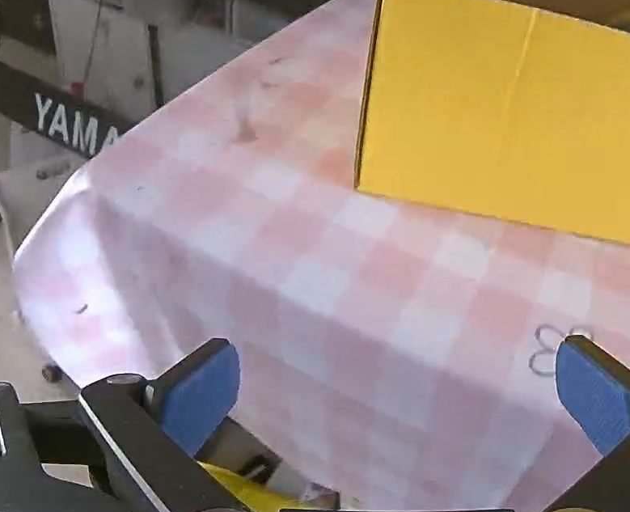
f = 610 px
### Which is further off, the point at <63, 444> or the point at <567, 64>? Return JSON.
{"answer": "point at <567, 64>"}

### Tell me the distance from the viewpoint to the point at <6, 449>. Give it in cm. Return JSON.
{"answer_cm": 7.6}

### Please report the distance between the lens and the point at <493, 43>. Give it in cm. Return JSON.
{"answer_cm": 23.5}

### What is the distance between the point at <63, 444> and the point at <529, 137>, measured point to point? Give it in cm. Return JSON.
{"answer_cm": 23.9}

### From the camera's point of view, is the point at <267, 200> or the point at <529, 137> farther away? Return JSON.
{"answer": "point at <267, 200>"}

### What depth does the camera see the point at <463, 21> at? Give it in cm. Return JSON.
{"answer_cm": 23.1}

